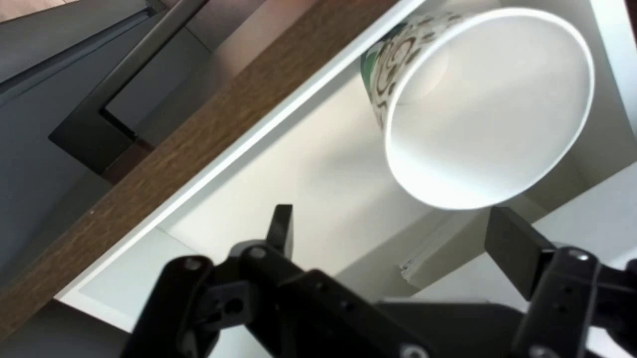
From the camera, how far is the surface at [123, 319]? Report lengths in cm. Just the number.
23.0
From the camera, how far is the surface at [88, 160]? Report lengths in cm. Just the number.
22.2
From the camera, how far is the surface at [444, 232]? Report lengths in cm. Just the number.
33.4
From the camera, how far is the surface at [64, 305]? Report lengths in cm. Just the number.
25.3
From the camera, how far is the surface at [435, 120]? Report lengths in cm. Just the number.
22.1
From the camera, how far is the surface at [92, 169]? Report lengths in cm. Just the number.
22.5
